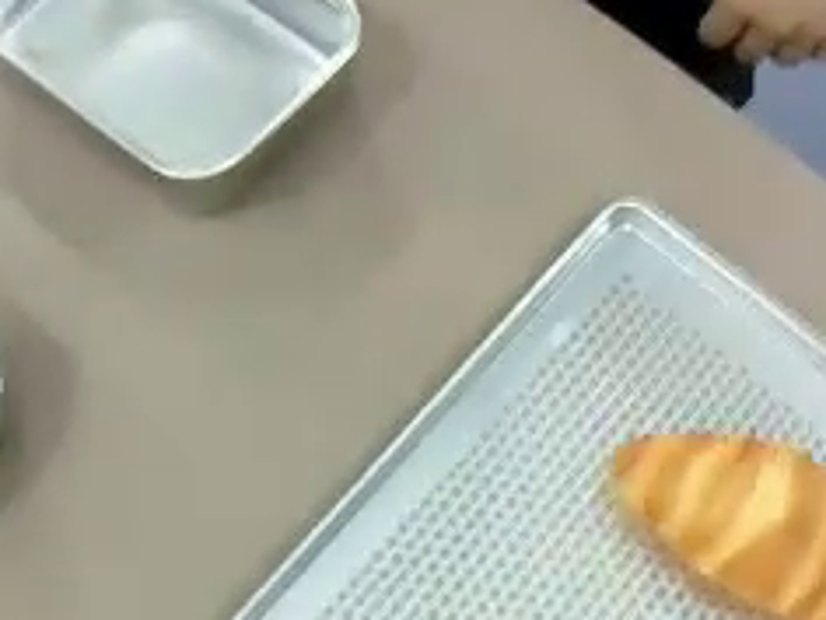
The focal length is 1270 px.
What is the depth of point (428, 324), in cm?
57.7
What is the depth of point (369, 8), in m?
0.62
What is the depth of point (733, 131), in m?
0.59
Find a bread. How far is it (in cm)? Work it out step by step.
Position in the image: (747, 513)
Edges: (732, 596), (804, 452)
Size in the image = √((804 − 732)² + (596 − 452)²) = 161 px
True size ≈ 6.8 cm
Depth = focal length × true size ÷ size in the image = 1270 × 6.8 ÷ 161 = 53.6 cm
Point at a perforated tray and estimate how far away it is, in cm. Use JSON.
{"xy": [474, 586], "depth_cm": 54.5}
